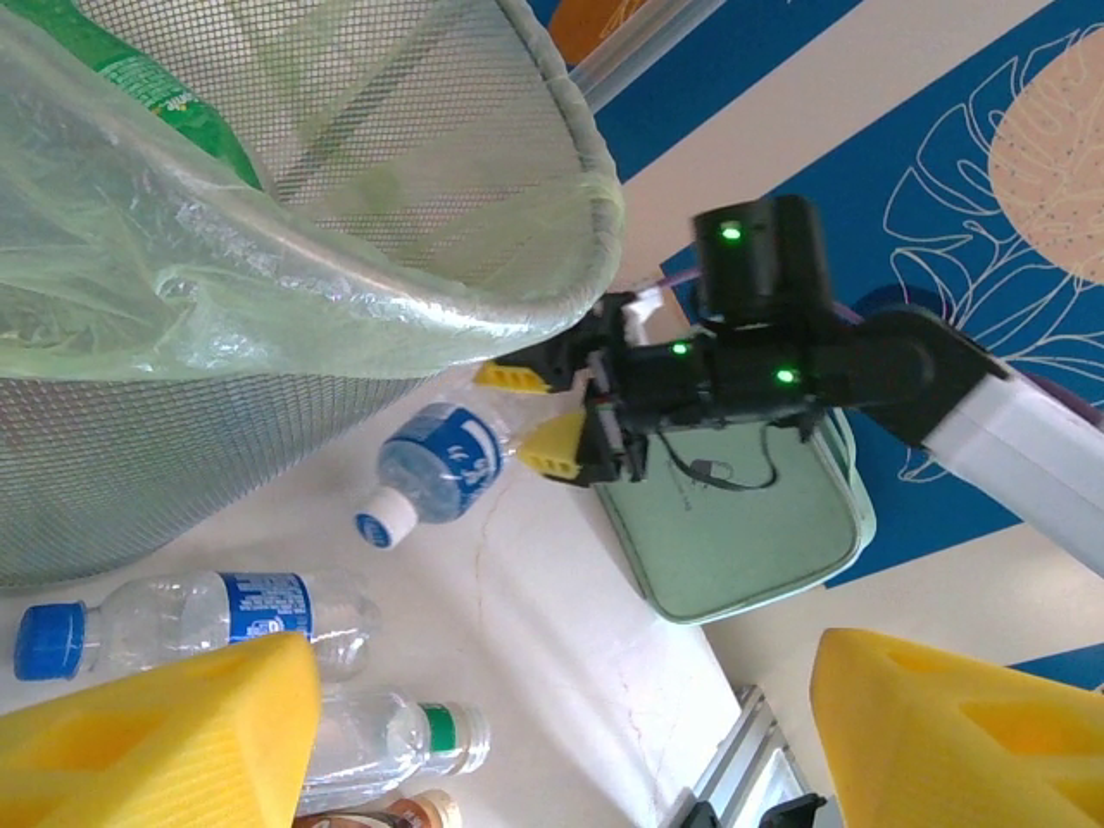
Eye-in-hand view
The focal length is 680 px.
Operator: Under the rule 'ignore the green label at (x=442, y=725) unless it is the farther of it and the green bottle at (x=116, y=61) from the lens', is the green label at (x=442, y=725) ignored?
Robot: no
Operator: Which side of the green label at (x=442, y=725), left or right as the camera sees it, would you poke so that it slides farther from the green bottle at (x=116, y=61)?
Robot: left
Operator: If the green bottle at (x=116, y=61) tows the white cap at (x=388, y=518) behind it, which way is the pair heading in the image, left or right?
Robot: left
